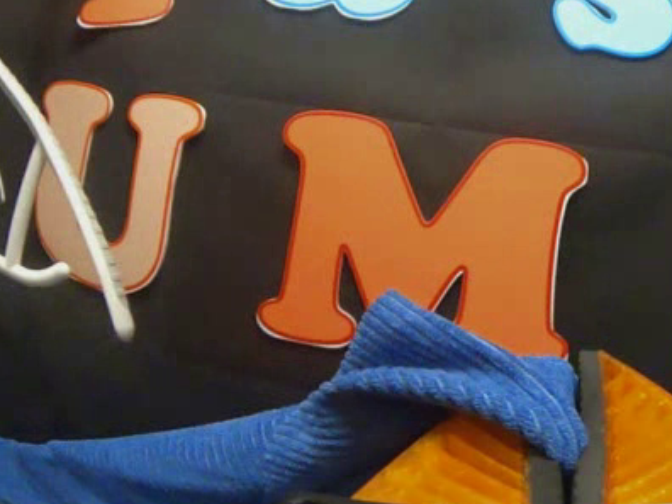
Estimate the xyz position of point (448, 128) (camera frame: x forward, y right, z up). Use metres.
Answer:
(0.652, 0.139, 0.174)

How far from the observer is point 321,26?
706mm

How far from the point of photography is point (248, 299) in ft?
2.33

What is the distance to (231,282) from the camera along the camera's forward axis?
0.72 meters

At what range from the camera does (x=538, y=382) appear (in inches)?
4.54

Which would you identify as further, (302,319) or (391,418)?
(302,319)

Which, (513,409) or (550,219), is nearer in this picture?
(513,409)

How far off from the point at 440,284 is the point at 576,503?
56.7cm

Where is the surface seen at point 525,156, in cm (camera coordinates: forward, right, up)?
(62.6, 23.0, 13.0)

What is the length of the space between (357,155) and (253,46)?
9.54 inches

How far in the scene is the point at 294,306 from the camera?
0.69 metres

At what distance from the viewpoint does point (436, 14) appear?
668mm

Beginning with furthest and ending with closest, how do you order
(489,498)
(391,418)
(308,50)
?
(308,50), (391,418), (489,498)

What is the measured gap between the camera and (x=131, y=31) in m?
0.78

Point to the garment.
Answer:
(184, 474)

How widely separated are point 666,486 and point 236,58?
0.77 m

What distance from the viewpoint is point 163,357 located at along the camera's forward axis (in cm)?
74.4

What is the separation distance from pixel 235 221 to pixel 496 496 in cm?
65.3
